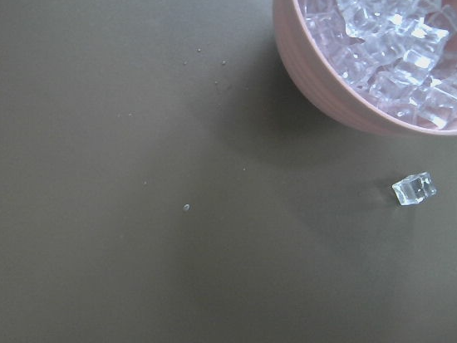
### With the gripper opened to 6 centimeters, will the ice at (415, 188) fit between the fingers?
Yes.

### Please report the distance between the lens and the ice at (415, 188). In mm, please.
Around 355 millimeters.

